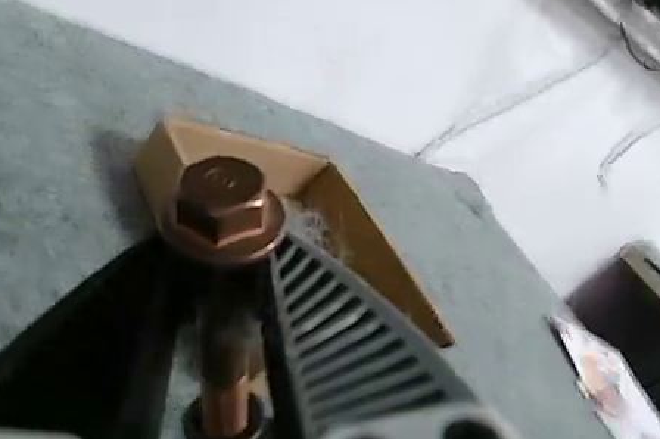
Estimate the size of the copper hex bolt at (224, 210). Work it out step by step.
Real span ≈ 2.0 cm
Edge pixels: (178, 193), (282, 232)
Span in the image = √((282 - 178)² + (232 - 193)²) = 111 px
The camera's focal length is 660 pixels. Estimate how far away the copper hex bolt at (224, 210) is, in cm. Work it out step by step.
Distance = focal length × real span / span in the image = 660 × 2.0 / 111 = 11.9 cm
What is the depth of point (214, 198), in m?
0.114
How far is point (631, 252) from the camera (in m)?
1.133
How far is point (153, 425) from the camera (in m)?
0.096
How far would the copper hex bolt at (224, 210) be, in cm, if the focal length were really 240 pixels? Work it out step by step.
Distance = focal length × real span / span in the image = 240 × 2.0 / 111 = 4.3 cm
